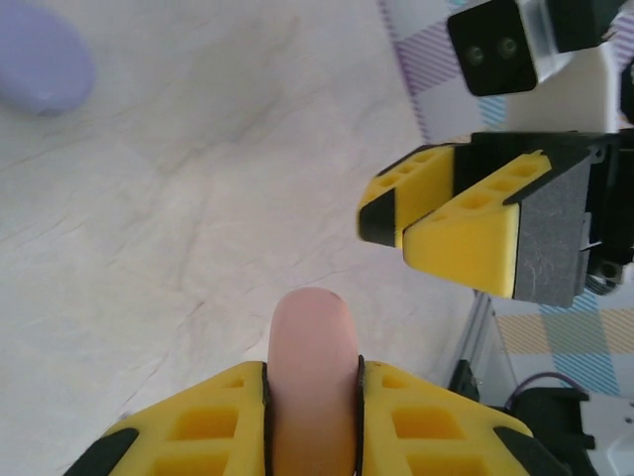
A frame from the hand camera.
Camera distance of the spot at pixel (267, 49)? 334mm
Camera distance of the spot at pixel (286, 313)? 87mm
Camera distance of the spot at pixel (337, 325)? 83mm
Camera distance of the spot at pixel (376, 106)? 489mm
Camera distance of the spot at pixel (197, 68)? 268mm
